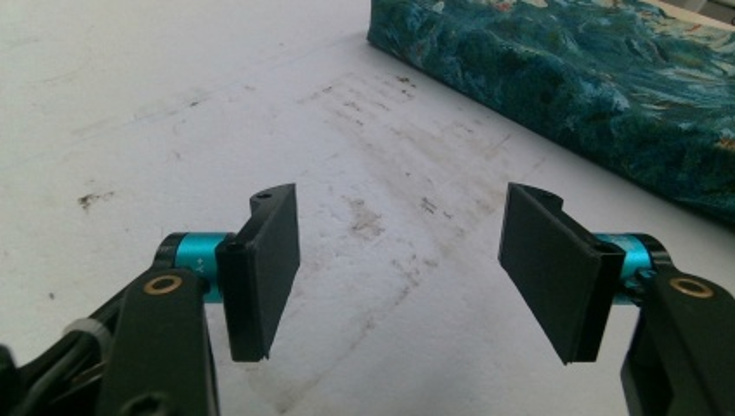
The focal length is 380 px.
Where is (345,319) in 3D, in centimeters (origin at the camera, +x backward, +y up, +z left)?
(-13.3, -4.0, 0.8)

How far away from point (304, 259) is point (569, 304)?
0.313 feet

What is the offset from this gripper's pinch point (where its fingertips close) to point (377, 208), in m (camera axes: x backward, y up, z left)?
(-0.053, 0.007, 0.005)

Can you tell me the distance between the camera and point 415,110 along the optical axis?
217mm

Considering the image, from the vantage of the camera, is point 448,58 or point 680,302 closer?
point 680,302

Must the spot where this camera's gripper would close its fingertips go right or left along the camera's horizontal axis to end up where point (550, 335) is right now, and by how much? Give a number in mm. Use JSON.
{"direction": "right", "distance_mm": 32}

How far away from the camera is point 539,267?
0.296 ft

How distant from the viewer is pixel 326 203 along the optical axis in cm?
16.5

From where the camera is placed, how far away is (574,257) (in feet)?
0.254

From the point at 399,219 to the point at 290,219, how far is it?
0.230 ft

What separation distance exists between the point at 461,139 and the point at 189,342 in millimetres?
176

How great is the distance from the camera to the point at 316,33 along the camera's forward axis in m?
0.267

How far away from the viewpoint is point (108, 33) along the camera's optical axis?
0.245m

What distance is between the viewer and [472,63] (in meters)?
0.220

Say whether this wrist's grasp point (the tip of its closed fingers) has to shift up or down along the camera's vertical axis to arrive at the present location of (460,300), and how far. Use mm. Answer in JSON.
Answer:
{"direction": "down", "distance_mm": 28}

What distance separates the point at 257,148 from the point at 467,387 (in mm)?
138

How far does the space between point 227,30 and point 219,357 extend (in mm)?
234

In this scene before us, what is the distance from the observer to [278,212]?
91 mm

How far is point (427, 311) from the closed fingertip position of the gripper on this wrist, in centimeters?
4.1

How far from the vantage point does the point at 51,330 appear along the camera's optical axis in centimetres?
12.1

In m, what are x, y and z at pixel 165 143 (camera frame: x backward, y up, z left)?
(-0.181, 0.031, 0.098)

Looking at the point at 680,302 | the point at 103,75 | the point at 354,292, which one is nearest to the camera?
the point at 680,302

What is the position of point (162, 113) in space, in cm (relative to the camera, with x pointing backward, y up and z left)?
(-19.6, 5.0, 10.8)

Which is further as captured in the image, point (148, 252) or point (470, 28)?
point (470, 28)

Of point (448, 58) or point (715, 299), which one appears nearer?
point (715, 299)

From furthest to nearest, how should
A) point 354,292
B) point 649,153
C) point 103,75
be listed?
point 103,75 → point 649,153 → point 354,292

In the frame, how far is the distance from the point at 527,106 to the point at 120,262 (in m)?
0.210
